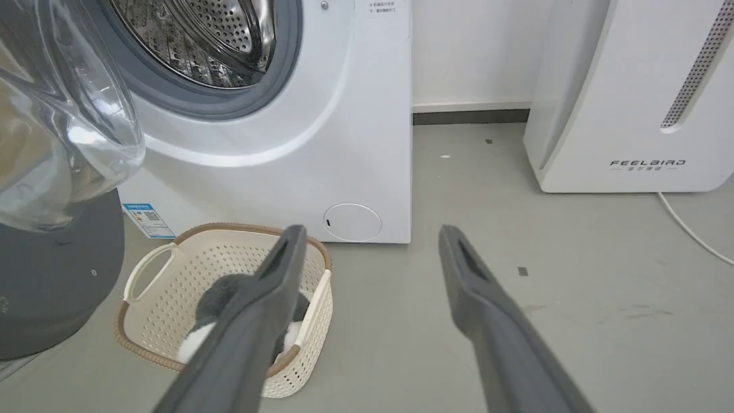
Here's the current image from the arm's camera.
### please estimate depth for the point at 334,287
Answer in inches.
25.3in.

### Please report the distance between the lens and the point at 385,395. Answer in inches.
19.4in.

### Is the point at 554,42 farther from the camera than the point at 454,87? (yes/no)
No.

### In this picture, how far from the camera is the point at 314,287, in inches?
22.5in.

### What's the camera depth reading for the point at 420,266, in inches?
26.2in.

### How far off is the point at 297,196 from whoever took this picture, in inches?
23.7in.

